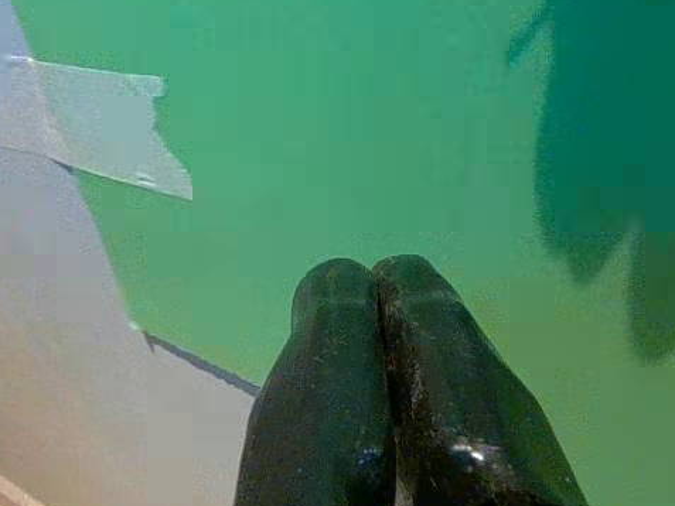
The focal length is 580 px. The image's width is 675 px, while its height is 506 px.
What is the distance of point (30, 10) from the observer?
176 millimetres

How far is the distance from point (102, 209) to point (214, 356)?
7.6cm

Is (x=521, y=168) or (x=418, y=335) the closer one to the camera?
(x=418, y=335)

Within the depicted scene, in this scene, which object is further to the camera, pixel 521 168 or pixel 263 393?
pixel 521 168

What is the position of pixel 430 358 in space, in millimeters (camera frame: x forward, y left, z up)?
(66, -11, -12)

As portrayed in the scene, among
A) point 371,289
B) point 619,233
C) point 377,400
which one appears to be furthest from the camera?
point 619,233

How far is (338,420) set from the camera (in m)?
0.060

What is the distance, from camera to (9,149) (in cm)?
24.3

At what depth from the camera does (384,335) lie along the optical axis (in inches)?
3.17

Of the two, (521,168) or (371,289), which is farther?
(521,168)

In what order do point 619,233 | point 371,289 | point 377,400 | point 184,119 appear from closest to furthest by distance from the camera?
1. point 377,400
2. point 371,289
3. point 619,233
4. point 184,119

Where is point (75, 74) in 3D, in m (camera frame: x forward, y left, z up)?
(0.183, 0.085, 0.058)

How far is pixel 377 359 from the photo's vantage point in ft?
0.229

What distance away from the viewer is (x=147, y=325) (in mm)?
265

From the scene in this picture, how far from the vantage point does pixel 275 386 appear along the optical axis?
0.213 ft

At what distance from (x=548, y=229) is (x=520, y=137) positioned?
0.022 m

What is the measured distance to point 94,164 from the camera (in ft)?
0.689

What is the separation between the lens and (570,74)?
4.21 inches

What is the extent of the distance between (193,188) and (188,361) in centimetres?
11.1

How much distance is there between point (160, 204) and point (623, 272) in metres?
0.147

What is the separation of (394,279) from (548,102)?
5.2 centimetres

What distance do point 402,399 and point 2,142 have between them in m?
0.242

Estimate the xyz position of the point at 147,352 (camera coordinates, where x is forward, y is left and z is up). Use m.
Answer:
(0.284, 0.095, -0.050)
